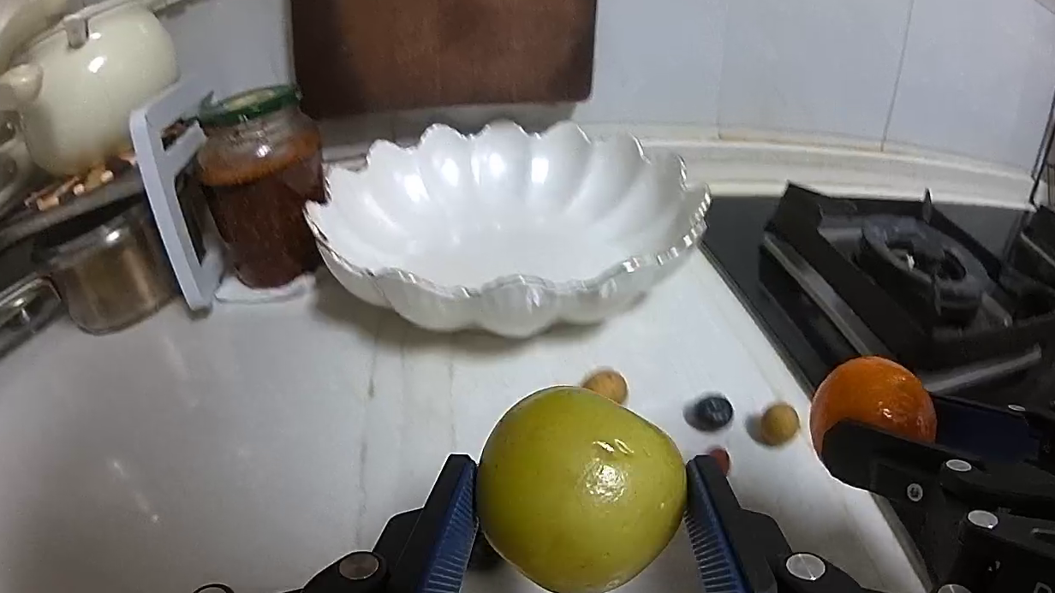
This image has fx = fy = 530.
Which one, the green lid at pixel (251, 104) or the green apple, is not the rightmost of the two?

The green lid

A robot ignoring depth compares the image sizes of the green apple and the green lid. Would it overestimate or underestimate the true size of the green apple relative to the green lid?

Overestimate

Horizontally in the camera view, the space between the green lid and the green apple lies on which side of the green apple, left or right?

Left

By the rule that equal-sized things look smaller with distance, which of two equal-sized objects at these positions would seem smallest, the green apple or the green lid?

The green lid

Rejecting the object shown higher in the frame, which of the green lid or the green apple would be chosen?

The green apple

